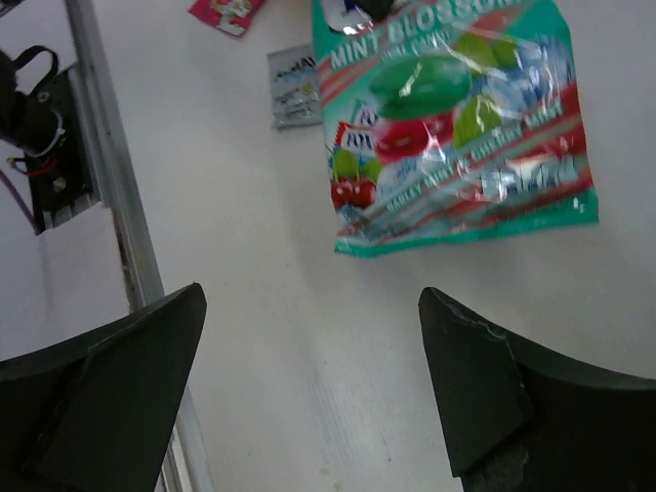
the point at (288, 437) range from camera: 338 millimeters.
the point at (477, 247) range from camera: 333 millimeters.
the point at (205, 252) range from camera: 410 millimeters.
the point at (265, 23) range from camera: 466 millimeters.
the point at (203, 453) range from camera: 357 millimeters.
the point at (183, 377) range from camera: 130 millimeters.
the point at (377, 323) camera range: 341 millimeters.
